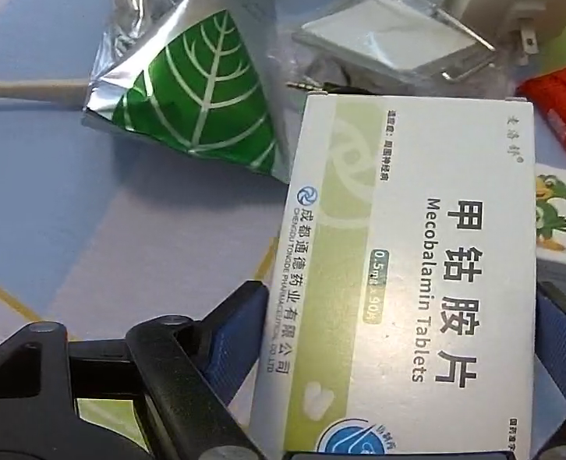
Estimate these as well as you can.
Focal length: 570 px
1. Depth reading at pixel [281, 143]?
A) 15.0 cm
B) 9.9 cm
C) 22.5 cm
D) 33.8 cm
C)
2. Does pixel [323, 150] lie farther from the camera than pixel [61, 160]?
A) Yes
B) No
B)
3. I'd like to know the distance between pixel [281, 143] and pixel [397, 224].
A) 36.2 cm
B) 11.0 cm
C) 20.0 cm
B)
